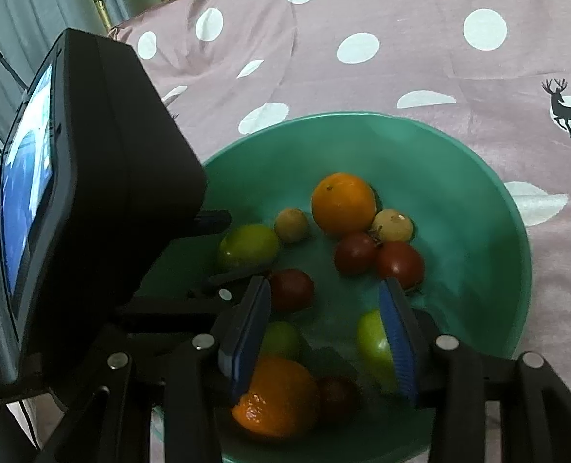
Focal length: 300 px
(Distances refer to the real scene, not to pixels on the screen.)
**Please determine how far apart point column 140, row 80 and point column 444, row 166 are.**
158 millimeters

**So how far away from us is point column 343, row 203 in this picture?**
192 millimeters

**depth of point column 444, row 166**
152 millimeters

**Depth to point column 140, row 80, please.**
60 millimeters

**Give me the range from the camera to point column 254, row 243.**
198 millimeters

**From the camera, how far is point column 417, row 307?**
166 millimeters

**What depth does the camera see point column 372, row 183 at?**
205 millimeters

**camera to point column 209, row 111 distance pls**
431 millimeters

